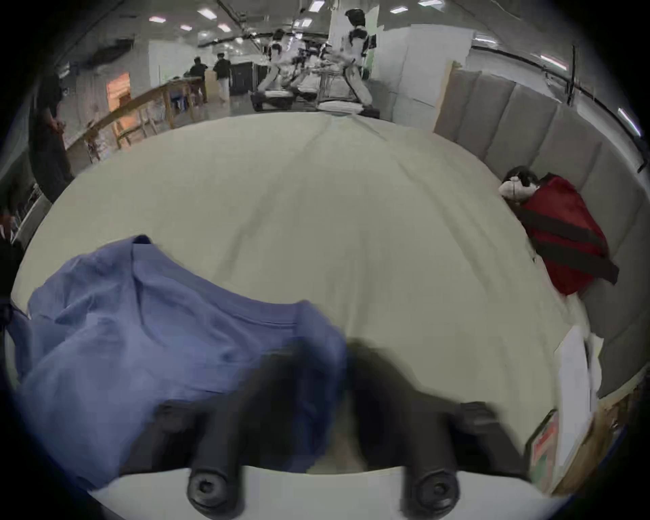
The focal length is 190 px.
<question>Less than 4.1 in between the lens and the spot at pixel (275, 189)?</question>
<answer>no</answer>
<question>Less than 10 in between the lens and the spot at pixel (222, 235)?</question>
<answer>yes</answer>
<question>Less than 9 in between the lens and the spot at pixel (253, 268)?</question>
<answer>yes</answer>
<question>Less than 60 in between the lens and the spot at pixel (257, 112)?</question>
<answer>no</answer>
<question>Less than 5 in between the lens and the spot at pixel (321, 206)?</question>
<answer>no</answer>
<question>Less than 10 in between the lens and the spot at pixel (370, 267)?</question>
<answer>yes</answer>
